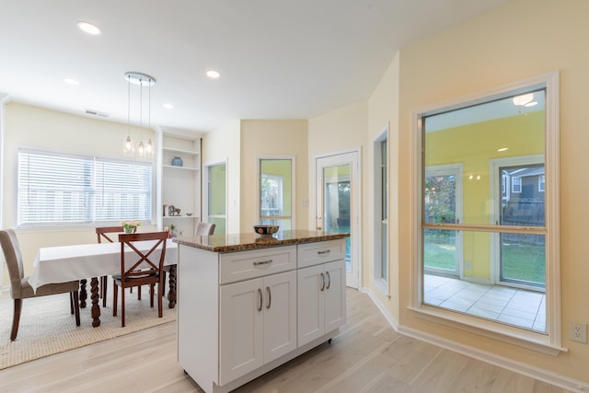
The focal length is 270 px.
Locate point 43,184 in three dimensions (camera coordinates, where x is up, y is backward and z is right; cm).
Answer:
(19, -436, -401)

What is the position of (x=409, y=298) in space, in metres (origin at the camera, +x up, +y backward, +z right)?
(-0.99, -2.65, 1.12)

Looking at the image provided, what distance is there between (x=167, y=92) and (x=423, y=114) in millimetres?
3267

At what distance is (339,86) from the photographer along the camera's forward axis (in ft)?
11.8

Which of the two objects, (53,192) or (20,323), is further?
(53,192)

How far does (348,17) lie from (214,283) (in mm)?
2329

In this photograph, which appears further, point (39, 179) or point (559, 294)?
point (39, 179)

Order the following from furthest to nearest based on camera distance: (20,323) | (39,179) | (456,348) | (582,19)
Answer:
1. (39,179)
2. (20,323)
3. (456,348)
4. (582,19)

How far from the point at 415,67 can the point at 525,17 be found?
2.72 ft

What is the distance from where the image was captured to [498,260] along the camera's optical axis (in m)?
2.40

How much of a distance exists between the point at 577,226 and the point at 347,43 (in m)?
2.35

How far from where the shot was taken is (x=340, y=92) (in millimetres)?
3807

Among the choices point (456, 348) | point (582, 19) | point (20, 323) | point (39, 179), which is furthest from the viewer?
point (39, 179)

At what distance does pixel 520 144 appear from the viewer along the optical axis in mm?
2229

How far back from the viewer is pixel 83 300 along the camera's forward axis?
3.16 m

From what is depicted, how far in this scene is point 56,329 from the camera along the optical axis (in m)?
2.72

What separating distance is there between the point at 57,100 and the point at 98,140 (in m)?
0.97

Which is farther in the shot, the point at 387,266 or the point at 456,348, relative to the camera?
the point at 387,266

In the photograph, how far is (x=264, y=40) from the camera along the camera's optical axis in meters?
2.59

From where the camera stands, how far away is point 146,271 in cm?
311

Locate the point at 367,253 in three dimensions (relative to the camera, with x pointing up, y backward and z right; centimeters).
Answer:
(-85, -407, 109)

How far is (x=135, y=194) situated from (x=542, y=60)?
6048 mm

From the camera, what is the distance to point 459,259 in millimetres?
2656
